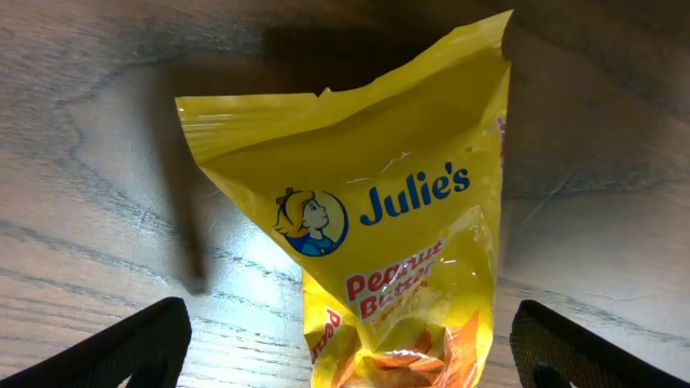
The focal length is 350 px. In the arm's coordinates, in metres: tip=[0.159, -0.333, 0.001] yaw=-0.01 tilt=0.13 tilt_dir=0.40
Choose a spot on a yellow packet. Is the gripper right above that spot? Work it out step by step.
Yellow packet: at (358, 168)
Going straight down, the gripper lands at: (344, 319)
Offset right in the image ≈ 0.001 m
Offset up in the image ≈ 0.047 m
Image right, in the arm's axes = (cos(yaw), sin(yaw)) = (cos(-0.01), sin(-0.01)) = (1.000, -0.010)
Image up, in the arm's axes = (-sin(yaw), cos(yaw)) = (0.010, 1.000)
Move = offset right × image right + offset up × image up = 0.001 × (1.000, -0.010) + 0.047 × (0.010, 1.000) = (0.001, 0.047) m
Target = tip + move = (0.159, -0.333) + (0.001, 0.047) = (0.160, -0.286) m
Distance to move = √(0.001² + 0.047²) = 0.047 m
Lined up (within 0.02 m)? 0.047 ≥ 0.02, so no
